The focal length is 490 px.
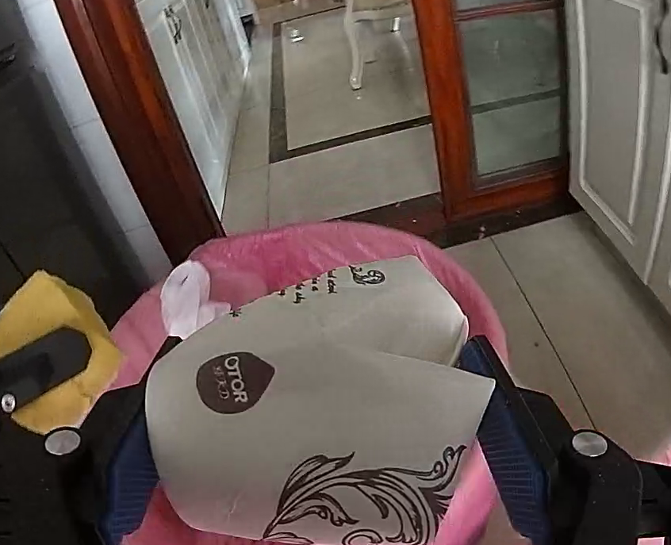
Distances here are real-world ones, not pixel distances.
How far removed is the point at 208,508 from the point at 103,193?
1.13 meters

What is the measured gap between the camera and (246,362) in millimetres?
92

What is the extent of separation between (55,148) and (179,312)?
83.5cm

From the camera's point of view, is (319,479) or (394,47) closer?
(319,479)

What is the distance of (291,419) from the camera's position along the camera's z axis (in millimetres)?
85

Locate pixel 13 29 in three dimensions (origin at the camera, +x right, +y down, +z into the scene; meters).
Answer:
(-0.657, -0.474, 0.741)

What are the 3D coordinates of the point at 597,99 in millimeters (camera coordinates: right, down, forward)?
(552, -348, 871)

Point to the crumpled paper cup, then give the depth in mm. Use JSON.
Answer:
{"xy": [323, 416], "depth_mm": 85}

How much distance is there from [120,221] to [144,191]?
0.341 feet

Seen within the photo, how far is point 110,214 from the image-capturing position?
109.6cm

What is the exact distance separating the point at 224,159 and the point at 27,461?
190.8 cm

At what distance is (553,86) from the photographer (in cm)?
115.6

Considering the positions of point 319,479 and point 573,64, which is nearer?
point 319,479

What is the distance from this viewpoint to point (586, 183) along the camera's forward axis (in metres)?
1.06

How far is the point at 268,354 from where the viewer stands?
0.303 feet

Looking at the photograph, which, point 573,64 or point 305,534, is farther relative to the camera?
point 573,64

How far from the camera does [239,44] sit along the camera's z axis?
280.6 cm

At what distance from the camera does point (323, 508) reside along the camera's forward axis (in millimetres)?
89
